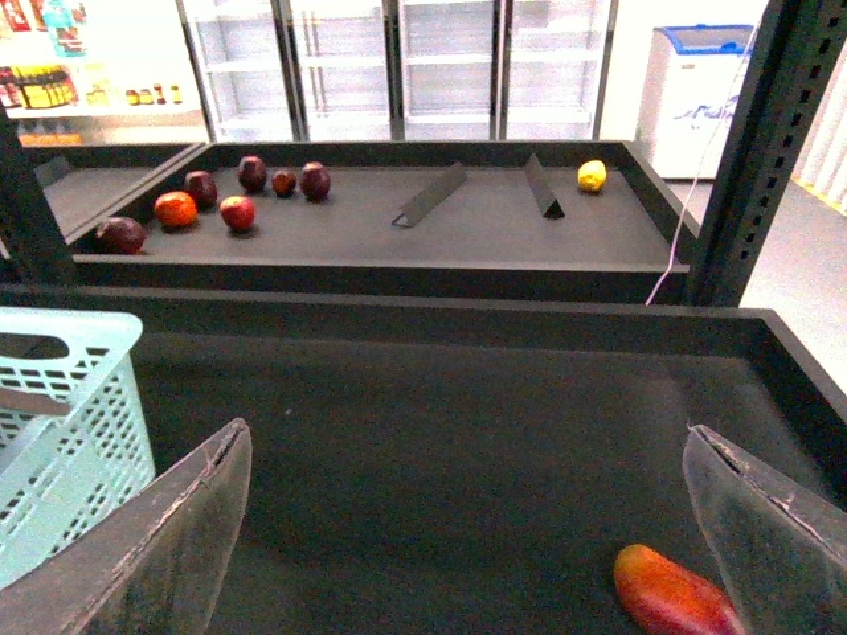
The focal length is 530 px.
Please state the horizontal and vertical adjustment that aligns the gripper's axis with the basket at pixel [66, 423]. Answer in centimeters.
Move the gripper 28.9 centimeters to the left and 20.3 centimeters down.
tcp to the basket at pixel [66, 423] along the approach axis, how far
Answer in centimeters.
23.8 centimeters from the fingertips.
